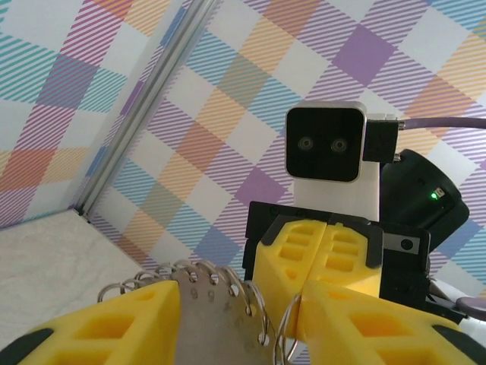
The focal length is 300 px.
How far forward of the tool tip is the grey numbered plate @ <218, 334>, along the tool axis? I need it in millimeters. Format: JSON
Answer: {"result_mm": 12}
